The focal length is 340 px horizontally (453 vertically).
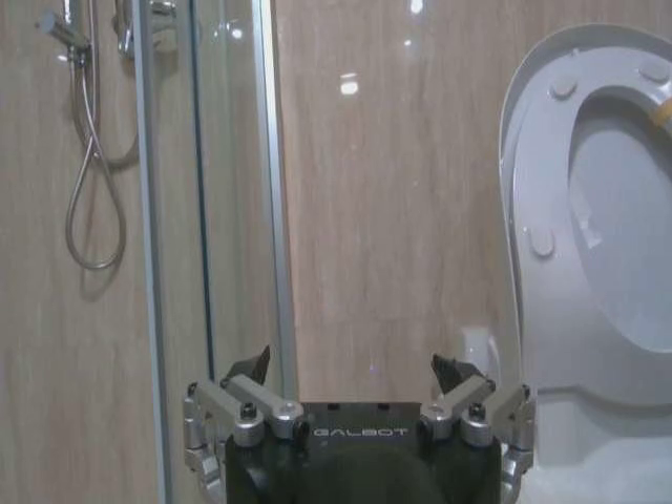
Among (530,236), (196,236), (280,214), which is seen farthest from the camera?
(280,214)

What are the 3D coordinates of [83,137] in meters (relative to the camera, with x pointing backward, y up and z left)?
(-0.791, 0.215, 0.597)

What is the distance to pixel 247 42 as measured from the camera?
78.1 centimetres

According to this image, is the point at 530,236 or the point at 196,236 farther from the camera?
the point at 530,236

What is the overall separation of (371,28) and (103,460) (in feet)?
3.21

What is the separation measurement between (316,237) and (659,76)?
24.38 inches

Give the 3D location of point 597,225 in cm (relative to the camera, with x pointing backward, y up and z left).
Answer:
(-51.6, 3.9, -40.7)

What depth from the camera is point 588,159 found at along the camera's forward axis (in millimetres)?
527

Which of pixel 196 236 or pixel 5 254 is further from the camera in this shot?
pixel 5 254

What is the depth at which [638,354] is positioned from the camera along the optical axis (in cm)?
44.1

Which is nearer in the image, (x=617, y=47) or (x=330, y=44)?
(x=617, y=47)

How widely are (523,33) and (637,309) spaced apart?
0.52 m

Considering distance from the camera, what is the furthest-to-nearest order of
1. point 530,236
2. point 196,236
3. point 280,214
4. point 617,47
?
point 280,214
point 617,47
point 530,236
point 196,236

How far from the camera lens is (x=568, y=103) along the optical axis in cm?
51.0

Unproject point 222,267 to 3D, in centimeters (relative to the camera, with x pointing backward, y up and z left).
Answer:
(-46.7, -0.9, 15.9)

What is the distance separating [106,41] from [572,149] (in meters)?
1.00

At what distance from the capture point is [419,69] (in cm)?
78.2

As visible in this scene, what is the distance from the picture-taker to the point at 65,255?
2.645 ft

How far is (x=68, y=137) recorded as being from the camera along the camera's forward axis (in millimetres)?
805

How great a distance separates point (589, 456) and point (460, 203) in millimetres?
419

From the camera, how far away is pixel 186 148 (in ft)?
1.34

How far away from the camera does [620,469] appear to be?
46.0cm

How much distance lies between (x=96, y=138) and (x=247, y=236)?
0.45 metres
